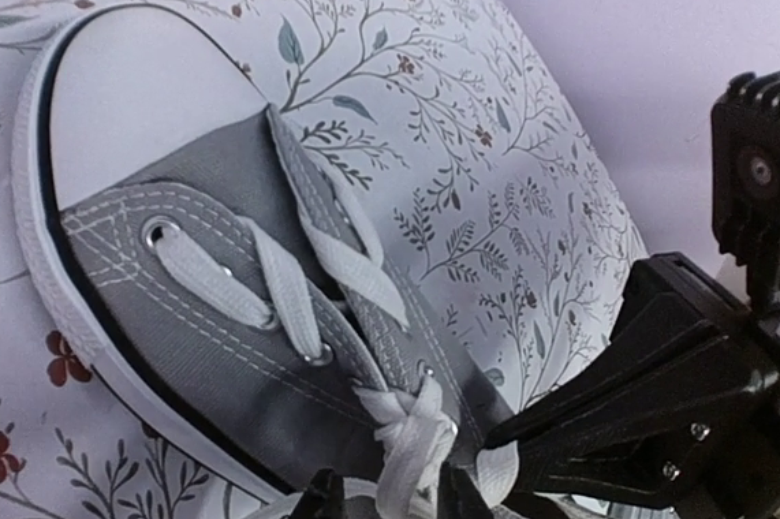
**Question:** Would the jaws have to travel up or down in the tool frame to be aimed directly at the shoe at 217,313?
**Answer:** For pointing at the shoe at 217,313, the required vertical shift in the gripper's frame is up.

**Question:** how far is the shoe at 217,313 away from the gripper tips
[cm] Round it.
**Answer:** From the fingertips, the distance to the shoe at 217,313 comes to 6 cm.

